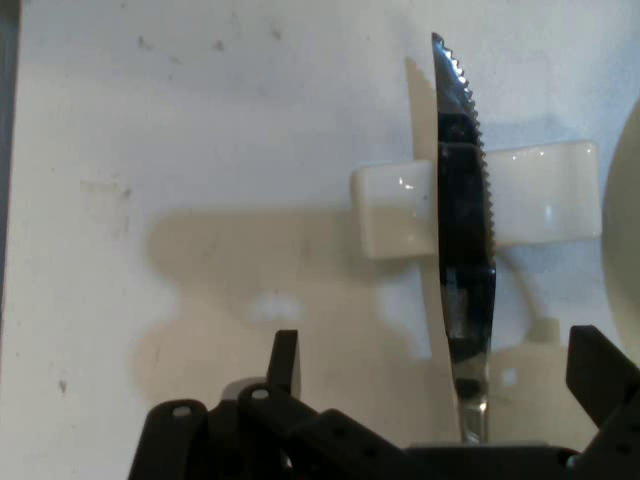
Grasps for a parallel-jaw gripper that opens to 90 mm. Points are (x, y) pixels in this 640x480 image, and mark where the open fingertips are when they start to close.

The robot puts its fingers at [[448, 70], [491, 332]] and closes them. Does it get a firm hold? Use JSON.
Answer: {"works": false, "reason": "too_narrow"}

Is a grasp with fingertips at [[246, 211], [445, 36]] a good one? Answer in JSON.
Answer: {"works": false, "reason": "slips"}

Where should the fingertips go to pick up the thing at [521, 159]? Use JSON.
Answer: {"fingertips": [[337, 199], [611, 207]]}

